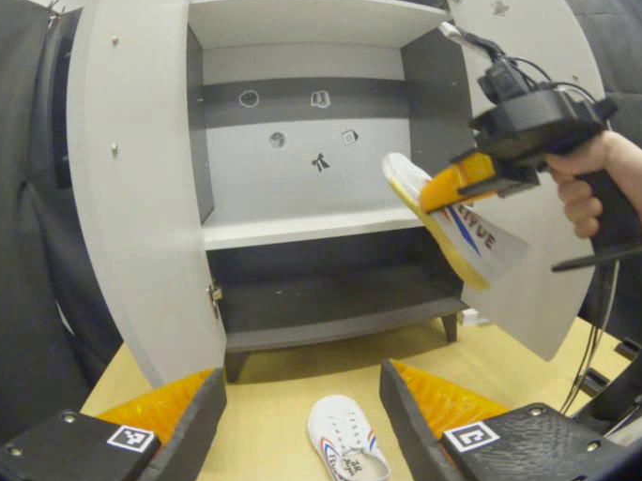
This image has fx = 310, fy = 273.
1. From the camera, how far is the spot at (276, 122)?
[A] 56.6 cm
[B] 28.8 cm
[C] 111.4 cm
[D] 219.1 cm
[A]
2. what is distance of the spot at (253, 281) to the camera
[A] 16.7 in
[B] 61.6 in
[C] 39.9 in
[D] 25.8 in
[D]
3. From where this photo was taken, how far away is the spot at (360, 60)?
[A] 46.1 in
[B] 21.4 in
[B]
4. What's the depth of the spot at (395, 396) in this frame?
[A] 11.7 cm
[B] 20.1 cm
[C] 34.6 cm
[A]
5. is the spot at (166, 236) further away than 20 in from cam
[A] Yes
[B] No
[B]
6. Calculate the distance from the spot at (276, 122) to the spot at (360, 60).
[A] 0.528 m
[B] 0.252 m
[B]
